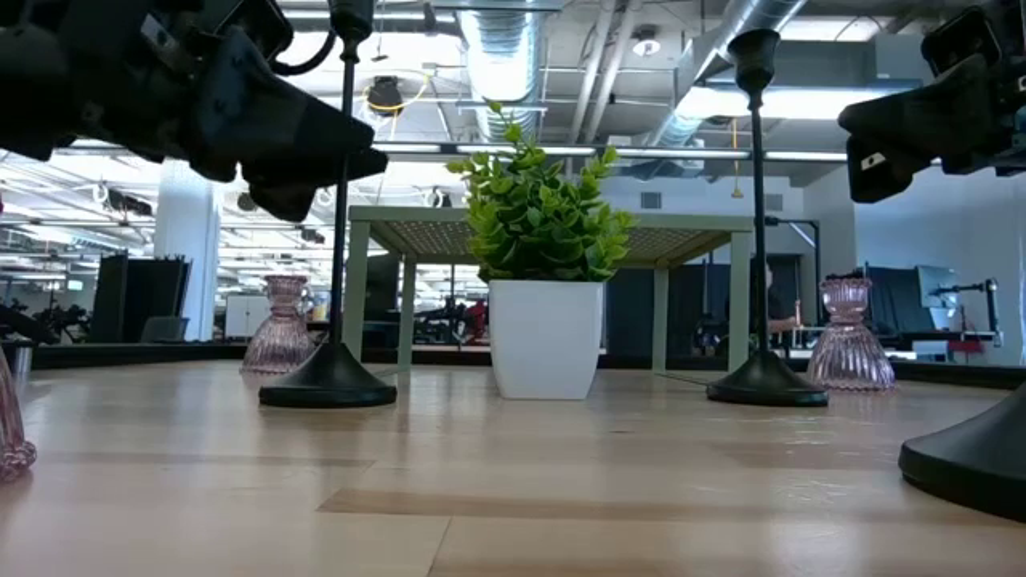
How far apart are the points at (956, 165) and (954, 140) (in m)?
0.053
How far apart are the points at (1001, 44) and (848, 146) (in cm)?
11.8
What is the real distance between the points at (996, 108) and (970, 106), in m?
0.013
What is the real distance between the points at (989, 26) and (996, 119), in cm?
7.4
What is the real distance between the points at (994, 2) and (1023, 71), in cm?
6.7
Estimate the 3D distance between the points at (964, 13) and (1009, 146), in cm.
10.0
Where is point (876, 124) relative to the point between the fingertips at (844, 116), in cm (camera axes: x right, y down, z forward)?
1.6, 0.8, -0.8
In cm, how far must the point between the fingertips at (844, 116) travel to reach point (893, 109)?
2.8
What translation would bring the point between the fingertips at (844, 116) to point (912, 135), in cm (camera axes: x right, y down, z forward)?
3.6, 1.7, -1.4
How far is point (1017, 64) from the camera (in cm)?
33.7
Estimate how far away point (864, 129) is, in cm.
35.2
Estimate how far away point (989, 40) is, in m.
0.350
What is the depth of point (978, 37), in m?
0.356
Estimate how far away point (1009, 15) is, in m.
0.340
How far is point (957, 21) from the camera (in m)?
0.365
